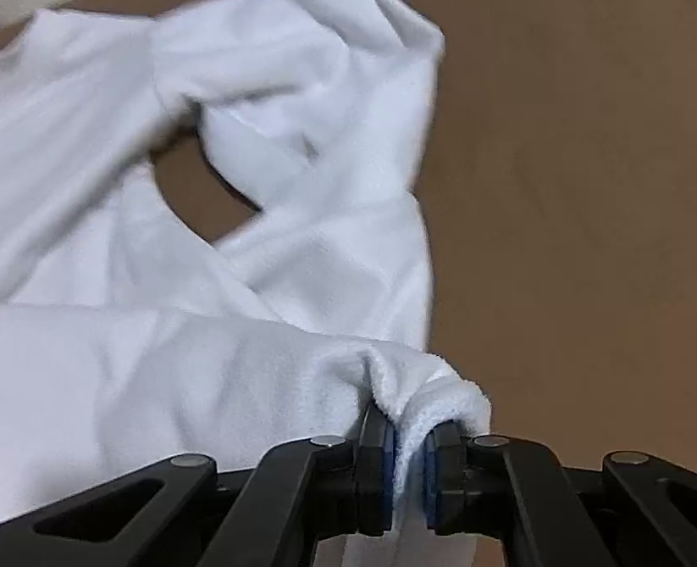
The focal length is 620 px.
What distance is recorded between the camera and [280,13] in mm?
331

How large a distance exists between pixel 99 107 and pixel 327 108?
0.138m

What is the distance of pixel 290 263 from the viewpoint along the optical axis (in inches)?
8.69

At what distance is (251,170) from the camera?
0.283 m

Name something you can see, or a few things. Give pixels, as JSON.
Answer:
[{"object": "white shirt", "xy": [73, 312]}]

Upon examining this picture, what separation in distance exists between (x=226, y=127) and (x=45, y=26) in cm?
21.8

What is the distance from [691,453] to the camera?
17.7cm

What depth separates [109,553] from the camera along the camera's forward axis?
0.209ft

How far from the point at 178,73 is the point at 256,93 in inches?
1.94

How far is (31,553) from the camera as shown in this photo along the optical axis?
0.061m

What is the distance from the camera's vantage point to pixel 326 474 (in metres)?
0.098

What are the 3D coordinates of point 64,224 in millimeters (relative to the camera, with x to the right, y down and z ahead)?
(-139, -28, 286)

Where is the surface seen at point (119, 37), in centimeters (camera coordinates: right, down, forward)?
(-15.1, -15.6, 36.9)

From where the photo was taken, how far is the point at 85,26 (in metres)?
0.387
